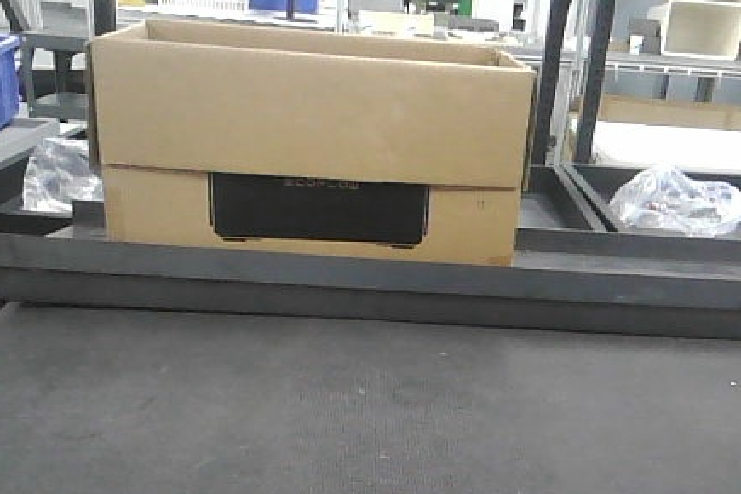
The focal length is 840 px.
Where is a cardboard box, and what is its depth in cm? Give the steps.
Pixel: (271, 138)
Edge pixels: (95, 127), (526, 155)
Size in pixels = √((526 - 95)² + (155 - 127)²) = 432 px
Actual size ≈ 44.9 cm
Depth = focal length · actual size / size in pixels = 840 · 44.9 / 432 = 87.3 cm
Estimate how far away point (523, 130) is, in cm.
91.2
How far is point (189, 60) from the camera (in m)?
0.844
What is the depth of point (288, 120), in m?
0.879
